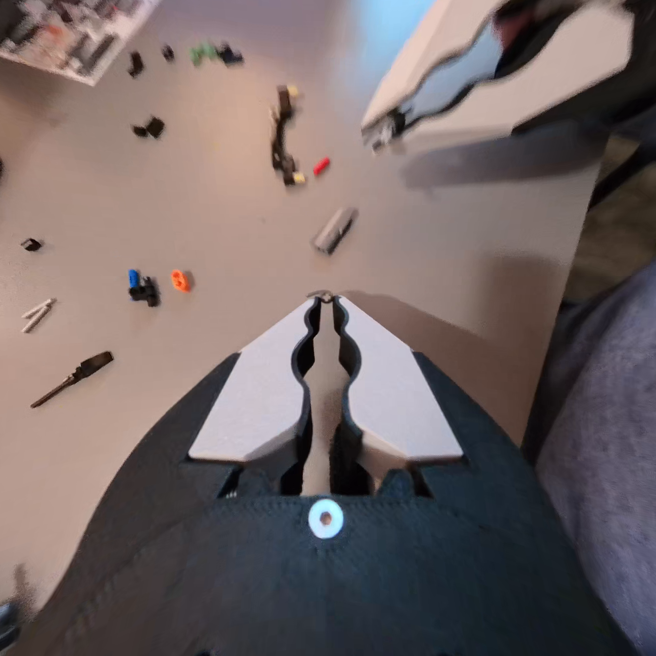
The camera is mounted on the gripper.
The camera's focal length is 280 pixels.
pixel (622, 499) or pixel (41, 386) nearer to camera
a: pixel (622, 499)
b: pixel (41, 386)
a

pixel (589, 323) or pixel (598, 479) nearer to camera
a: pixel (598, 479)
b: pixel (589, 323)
a

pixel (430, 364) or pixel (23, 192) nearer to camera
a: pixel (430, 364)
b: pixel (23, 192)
a

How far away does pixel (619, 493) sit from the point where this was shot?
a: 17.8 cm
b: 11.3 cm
b

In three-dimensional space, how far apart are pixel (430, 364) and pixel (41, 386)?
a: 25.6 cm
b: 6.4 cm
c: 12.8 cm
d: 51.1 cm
a

